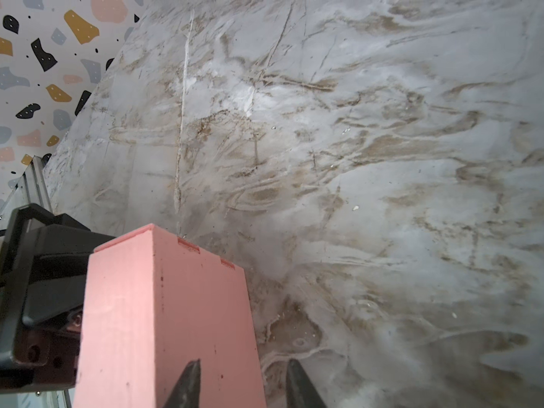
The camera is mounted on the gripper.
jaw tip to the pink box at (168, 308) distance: 4 centimetres
